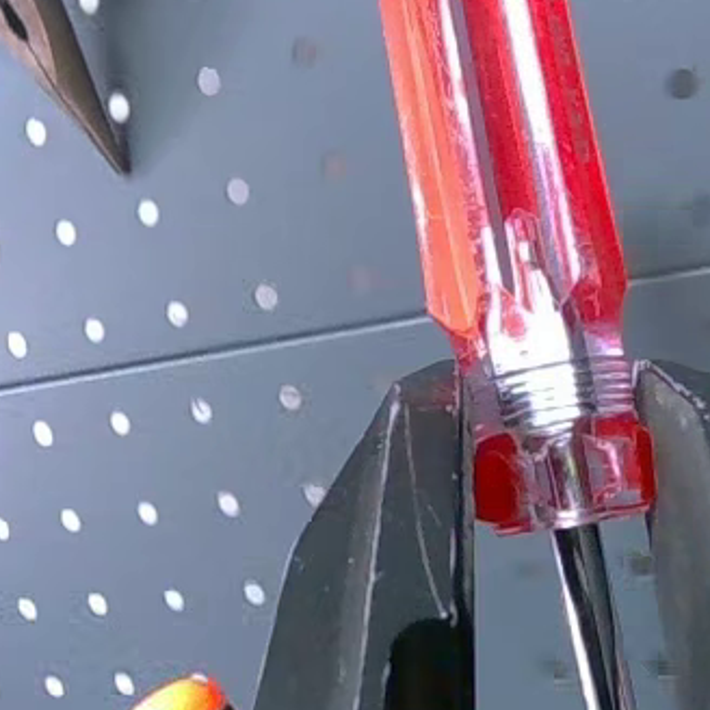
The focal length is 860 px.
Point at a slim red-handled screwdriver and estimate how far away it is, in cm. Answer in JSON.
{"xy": [507, 174], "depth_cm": 10.0}
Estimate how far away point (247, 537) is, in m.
0.208
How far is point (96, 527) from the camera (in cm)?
22.2
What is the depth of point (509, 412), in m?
0.095
